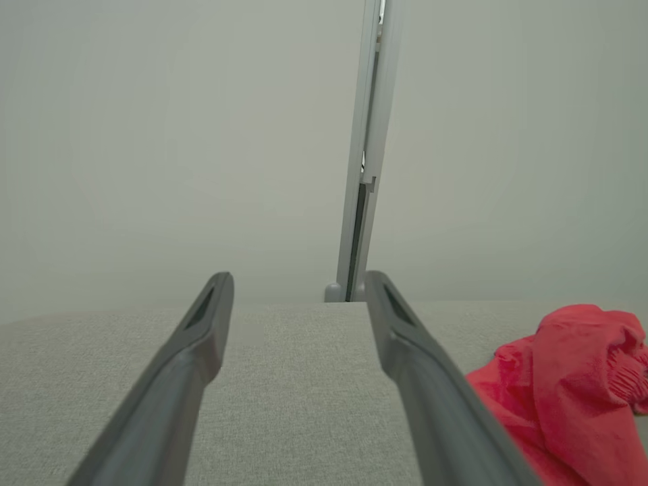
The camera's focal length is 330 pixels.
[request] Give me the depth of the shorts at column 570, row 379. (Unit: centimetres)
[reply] 24.3 cm
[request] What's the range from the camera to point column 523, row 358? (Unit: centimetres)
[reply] 32.8 cm
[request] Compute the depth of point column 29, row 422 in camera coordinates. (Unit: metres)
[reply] 0.244 m
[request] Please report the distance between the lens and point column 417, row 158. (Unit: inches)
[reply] 29.3 in
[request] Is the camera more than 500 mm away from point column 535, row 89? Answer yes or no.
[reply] Yes
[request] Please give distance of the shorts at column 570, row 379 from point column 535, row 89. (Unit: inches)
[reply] 27.8 in
